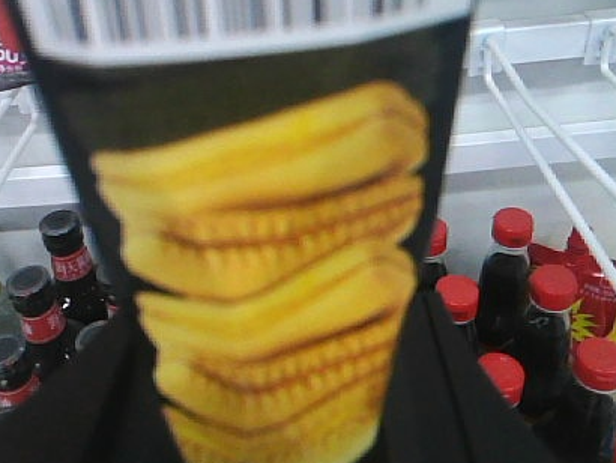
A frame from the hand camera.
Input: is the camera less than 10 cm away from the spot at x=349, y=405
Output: Yes
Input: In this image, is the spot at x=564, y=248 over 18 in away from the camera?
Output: Yes
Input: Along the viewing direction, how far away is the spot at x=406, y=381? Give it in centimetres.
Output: I'd say 9.1 cm.
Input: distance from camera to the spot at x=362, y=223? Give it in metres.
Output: Estimated at 0.071 m.
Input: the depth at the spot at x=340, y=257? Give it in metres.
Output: The depth is 0.072 m.
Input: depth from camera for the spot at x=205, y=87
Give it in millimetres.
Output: The spot at x=205, y=87 sits about 60 mm away.
